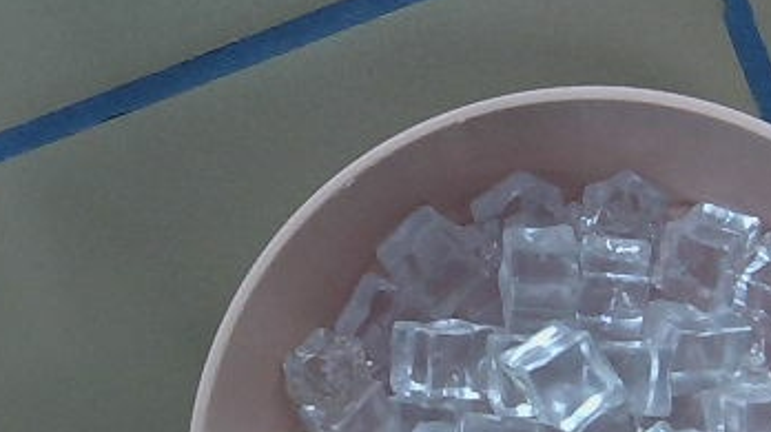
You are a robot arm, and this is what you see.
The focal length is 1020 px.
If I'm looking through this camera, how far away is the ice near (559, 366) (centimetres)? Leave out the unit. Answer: 26.3
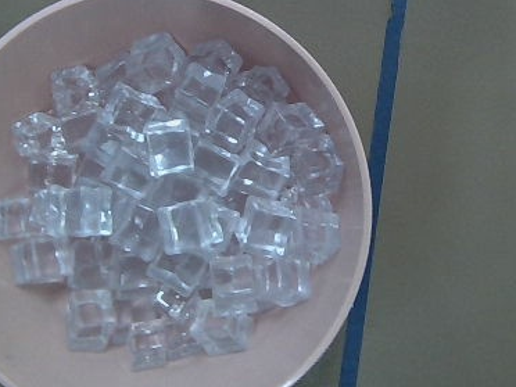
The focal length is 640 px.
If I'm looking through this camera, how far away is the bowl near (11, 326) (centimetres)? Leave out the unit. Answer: 31.4
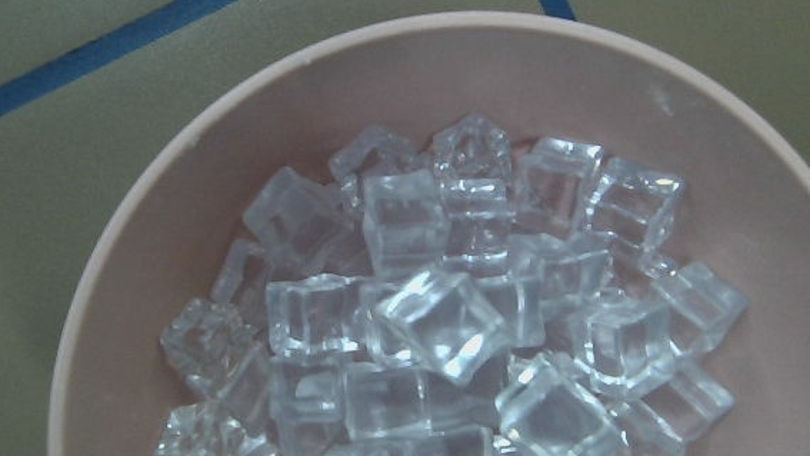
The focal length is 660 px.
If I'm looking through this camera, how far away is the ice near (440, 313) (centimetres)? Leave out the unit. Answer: 16.4
